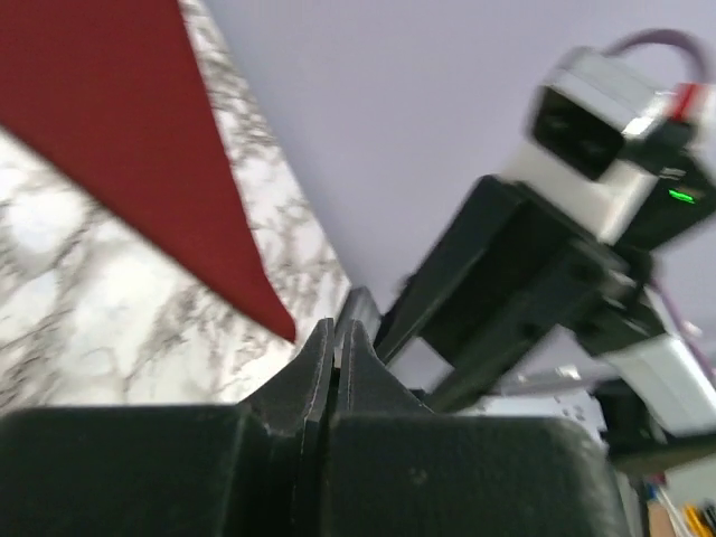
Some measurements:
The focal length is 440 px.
What's the camera depth reading for point column 75, row 43?

15.1 inches

Pick the nearer of point column 141, row 147 and point column 273, row 173.

Point column 141, row 147

Tell me how far into the scene point column 335, row 227 sits, measured from the camera.

29.8 inches

I need to know if point column 49, row 304 is closer than 7.6 inches to the camera.

Nope

How much distance lies between point column 273, row 173 and point column 75, row 43, point to point?

11.4 inches

Of point column 496, row 283 and point column 88, row 402, which is a longer way from the camera?

Point column 88, row 402

